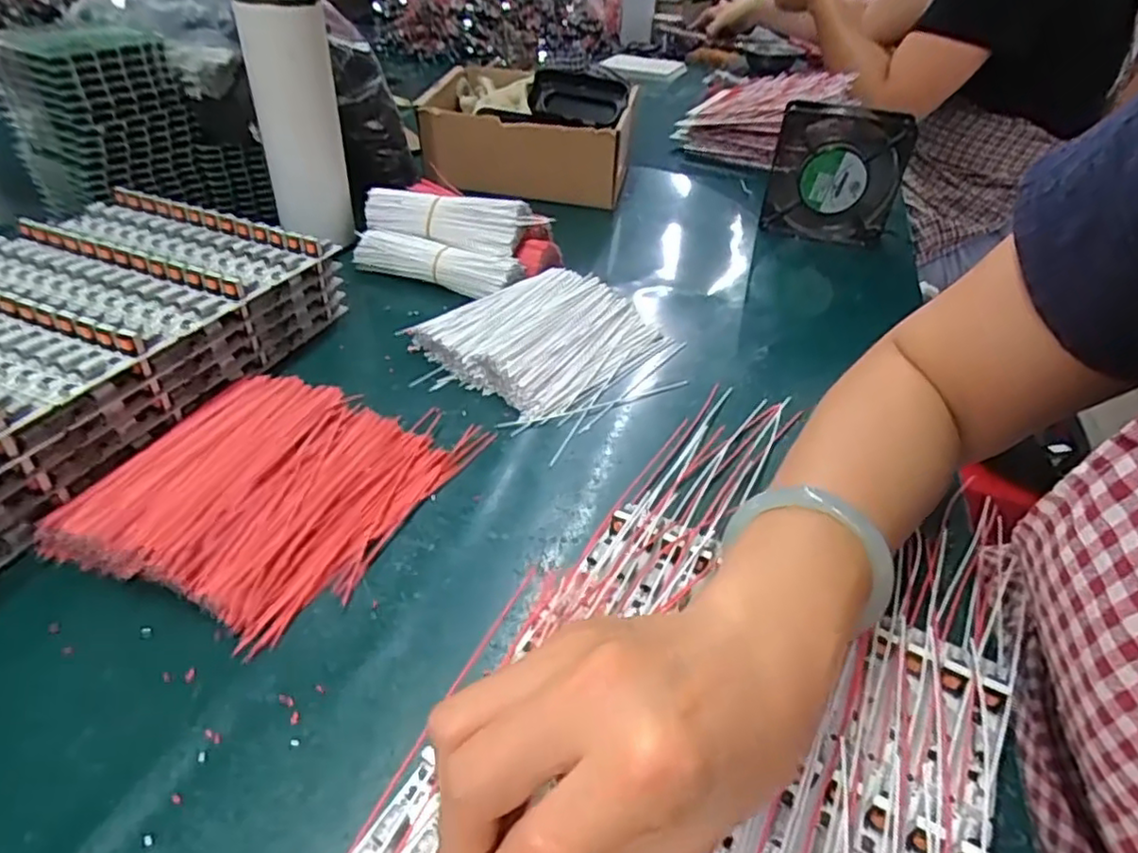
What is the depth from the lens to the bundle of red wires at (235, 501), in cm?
36.4
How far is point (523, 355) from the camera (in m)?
0.479
